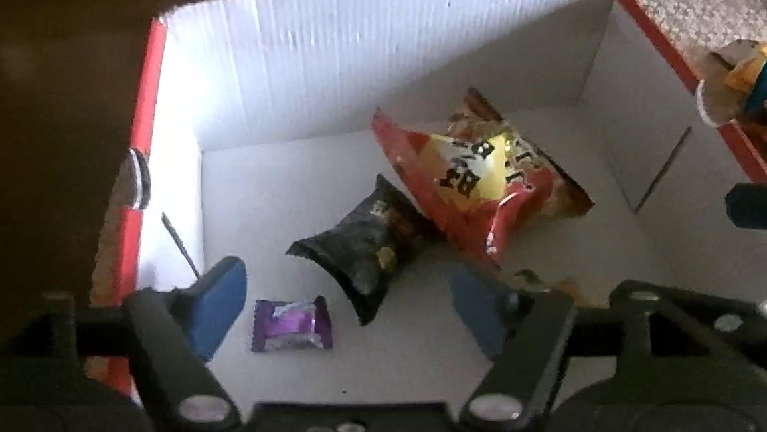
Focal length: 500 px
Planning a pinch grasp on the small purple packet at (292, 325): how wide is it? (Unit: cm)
2.4
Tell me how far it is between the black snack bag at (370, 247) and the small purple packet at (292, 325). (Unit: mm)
55
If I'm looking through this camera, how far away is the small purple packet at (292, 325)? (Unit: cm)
23.4
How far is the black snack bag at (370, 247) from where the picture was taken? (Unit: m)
0.244
